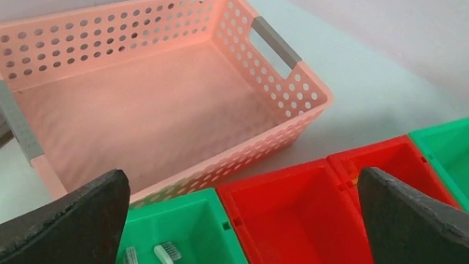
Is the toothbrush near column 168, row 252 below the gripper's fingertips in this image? Yes.
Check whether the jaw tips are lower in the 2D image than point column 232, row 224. No.
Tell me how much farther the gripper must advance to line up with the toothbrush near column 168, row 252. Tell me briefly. Approx. 0.062 metres.
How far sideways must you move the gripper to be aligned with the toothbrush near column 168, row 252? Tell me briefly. Estimate: 0.066 metres left.
